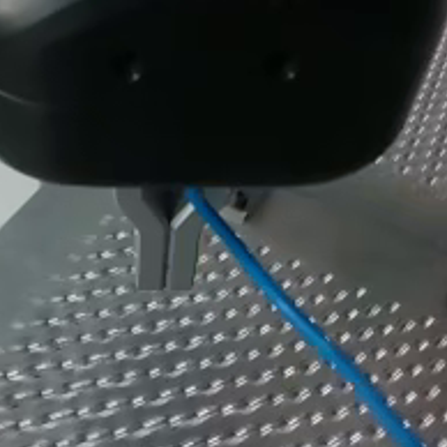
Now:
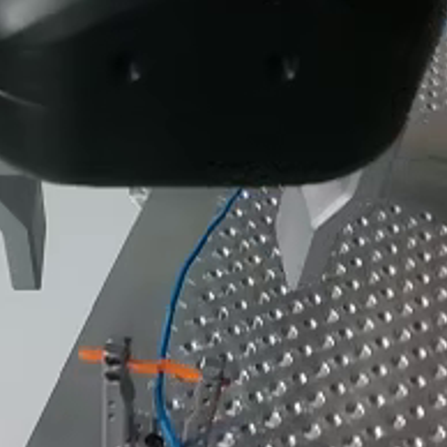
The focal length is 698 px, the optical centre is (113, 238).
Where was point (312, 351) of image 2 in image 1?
[139, 405]
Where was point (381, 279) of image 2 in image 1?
[249, 338]
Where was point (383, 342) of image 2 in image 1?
[225, 409]
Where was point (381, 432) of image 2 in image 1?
out of view
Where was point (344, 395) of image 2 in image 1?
out of view
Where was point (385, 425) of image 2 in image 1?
out of view
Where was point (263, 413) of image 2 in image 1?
out of view
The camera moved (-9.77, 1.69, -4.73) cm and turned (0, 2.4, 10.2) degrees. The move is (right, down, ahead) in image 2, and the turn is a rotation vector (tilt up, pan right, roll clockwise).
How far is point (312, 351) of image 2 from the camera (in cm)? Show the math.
In image 1: (139, 405)
Lens distortion: small
With the camera's turn undone = (139, 405) rotated by (0, -2.4, -10.2) degrees = (139, 400)
Disparity in x = 139 - 312 = -173 px
Pixels from centre = 139 - 113 = 26 px
Depth = (focal length · move right - pixels from centre · move ahead) / disparity = (698 · (-9.77) - 26 · (-4.73)) / (-173) = (-6819.46 - (-122.98)) / (-173) = -6696.48 / (-173) = 38.7 cm
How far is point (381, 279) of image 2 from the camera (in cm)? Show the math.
In image 1: (249, 338)
Lens distortion: small
With the camera's turn undone = (249, 338) rotated by (0, -2.4, -10.2) degrees = (234, 314)
Disparity in x = 234 - 381 = -147 px
Pixels from centre = 234 - 113 = 121 px
Depth = (focal length · move right - pixels from centre · move ahead) / disparity = (698 · (-9.77) - 121 · (-4.73)) / (-147) = (-6819.46 - (-572.33)) / (-147) = -6247.13 / (-147) = 42.5 cm
